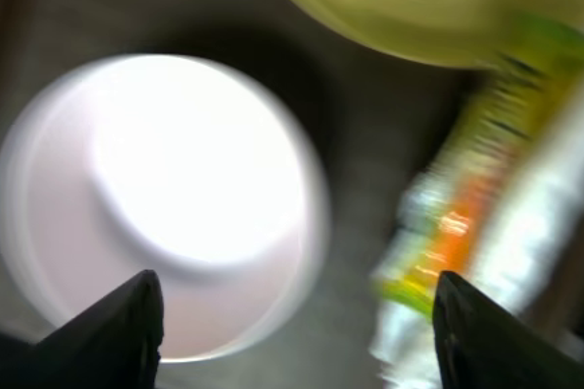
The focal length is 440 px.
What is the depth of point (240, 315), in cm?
20.7
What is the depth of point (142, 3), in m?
0.202
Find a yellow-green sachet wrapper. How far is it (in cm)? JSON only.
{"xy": [485, 165], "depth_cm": 17.9}
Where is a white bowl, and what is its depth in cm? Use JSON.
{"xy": [164, 205], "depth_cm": 20.9}
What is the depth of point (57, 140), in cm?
20.8
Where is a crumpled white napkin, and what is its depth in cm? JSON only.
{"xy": [577, 179], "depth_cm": 18.6}
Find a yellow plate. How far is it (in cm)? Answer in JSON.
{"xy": [431, 3], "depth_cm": 18.9}
